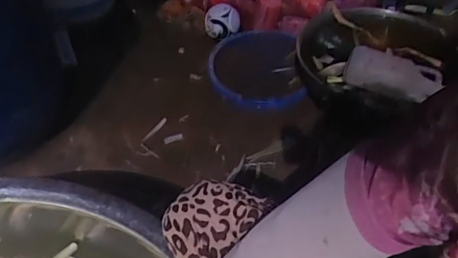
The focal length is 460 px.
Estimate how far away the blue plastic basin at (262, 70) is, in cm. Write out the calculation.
Endpoints: (208, 72), (295, 72)
True size ≈ 22.3 cm
Apparent size = 295 - 208 = 87 px
Depth = focal length × true size / apparent size = 460 × 22.3 / 87 = 117.9 cm
